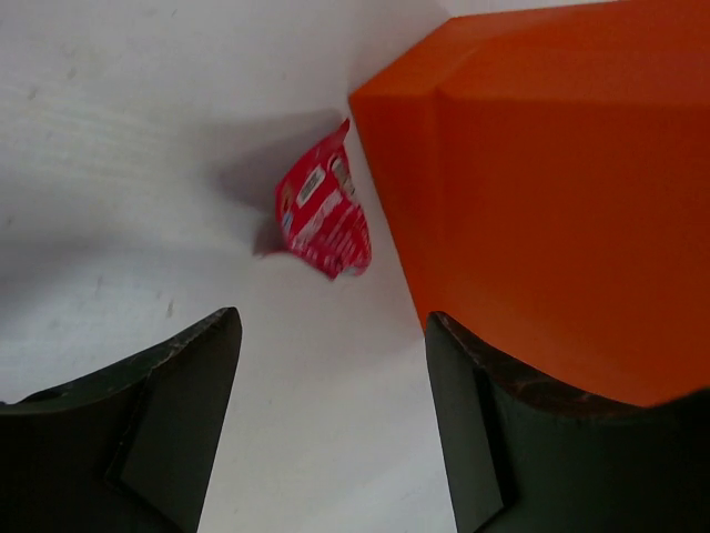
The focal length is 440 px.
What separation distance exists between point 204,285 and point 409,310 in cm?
17.7

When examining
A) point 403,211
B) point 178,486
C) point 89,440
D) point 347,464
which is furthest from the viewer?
point 347,464

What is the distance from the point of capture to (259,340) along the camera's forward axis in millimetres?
235

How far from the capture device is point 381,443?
35.6 cm

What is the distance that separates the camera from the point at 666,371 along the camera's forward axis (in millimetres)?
209

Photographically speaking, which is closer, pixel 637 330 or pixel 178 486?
pixel 178 486

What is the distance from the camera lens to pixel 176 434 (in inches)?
3.79

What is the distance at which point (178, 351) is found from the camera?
10.2cm

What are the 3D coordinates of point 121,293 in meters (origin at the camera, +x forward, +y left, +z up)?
(0.177, 0.092, -0.009)

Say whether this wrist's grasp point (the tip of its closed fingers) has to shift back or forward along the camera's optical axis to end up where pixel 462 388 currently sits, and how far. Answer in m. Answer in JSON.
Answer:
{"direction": "back", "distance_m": 0.050}

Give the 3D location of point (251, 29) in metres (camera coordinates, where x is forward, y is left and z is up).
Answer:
(0.187, 0.041, 0.104)

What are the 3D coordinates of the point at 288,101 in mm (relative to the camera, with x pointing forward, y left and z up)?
(210, 28, 82)

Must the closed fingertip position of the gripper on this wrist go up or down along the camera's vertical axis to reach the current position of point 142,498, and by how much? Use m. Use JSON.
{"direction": "down", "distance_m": 0.026}

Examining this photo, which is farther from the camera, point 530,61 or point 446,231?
point 446,231

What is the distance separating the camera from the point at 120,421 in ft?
0.239

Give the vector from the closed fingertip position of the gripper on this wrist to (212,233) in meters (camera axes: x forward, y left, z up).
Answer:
(0.049, 0.056, 0.034)

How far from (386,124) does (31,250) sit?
0.167 meters

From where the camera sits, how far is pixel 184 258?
0.192 metres

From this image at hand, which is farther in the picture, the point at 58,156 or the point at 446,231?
the point at 446,231

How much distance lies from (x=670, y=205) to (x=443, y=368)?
111mm

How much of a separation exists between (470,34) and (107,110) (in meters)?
0.192

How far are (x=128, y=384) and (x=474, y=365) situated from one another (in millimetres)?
70

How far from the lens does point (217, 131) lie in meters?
0.188

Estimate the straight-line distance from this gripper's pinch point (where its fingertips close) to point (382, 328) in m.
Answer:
0.170

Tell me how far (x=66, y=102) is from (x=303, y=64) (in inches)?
4.22

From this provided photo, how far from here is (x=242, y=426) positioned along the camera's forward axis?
243 mm

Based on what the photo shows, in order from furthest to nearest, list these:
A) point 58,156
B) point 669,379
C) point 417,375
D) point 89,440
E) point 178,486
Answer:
point 417,375 > point 669,379 > point 58,156 > point 178,486 > point 89,440
